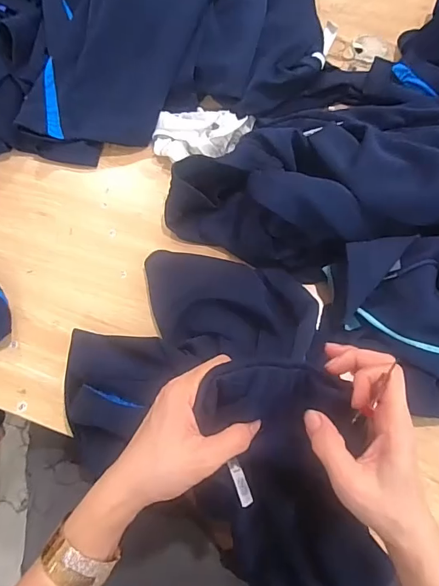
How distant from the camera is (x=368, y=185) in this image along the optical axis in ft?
1.521

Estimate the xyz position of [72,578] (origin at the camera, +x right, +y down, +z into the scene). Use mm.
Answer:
(-98, 189, 294)

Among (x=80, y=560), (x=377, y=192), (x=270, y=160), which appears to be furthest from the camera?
(x=270, y=160)

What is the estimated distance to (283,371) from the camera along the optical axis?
12.81 inches

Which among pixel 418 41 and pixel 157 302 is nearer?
pixel 157 302

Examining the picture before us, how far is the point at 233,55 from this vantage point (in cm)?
58.5

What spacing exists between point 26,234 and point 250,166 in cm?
30.9

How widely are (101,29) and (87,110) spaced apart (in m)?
0.105

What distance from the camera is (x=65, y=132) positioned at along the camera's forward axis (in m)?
0.596

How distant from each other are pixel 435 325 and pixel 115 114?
49.3 cm

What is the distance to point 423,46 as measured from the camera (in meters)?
0.623

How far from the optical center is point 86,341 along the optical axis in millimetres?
501

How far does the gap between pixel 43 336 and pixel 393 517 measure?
0.417 meters

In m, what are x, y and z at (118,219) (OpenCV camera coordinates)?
(-0.136, -0.101, 0.582)

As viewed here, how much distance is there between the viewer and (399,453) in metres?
0.284

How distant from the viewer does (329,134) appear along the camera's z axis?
50.4 cm

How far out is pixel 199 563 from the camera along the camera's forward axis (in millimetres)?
454

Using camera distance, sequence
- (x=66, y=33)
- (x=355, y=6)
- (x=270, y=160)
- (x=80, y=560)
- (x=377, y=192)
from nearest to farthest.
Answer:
1. (x=80, y=560)
2. (x=377, y=192)
3. (x=270, y=160)
4. (x=66, y=33)
5. (x=355, y=6)

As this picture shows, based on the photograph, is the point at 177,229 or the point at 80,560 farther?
the point at 177,229

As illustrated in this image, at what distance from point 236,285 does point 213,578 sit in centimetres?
30.6

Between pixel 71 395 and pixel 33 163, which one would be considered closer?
pixel 71 395

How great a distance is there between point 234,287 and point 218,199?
0.411 feet

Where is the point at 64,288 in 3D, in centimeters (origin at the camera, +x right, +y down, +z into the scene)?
(-19.5, -0.6, 54.7)
